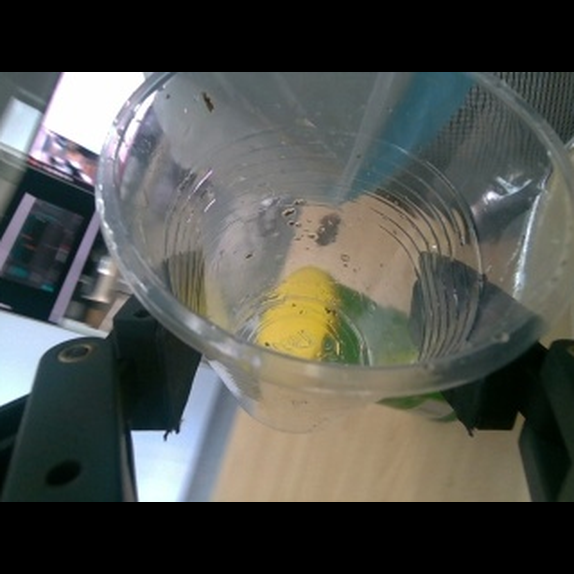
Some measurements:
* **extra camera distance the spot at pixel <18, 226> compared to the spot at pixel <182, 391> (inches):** 59.3
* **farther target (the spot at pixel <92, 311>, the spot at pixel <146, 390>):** spot at pixel <92, 311>
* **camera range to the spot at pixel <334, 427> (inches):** 15.3
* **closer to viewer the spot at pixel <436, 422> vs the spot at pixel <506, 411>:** spot at pixel <506, 411>
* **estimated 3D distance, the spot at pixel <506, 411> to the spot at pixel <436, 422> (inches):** 9.5
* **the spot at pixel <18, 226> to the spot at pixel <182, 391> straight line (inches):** 73.9
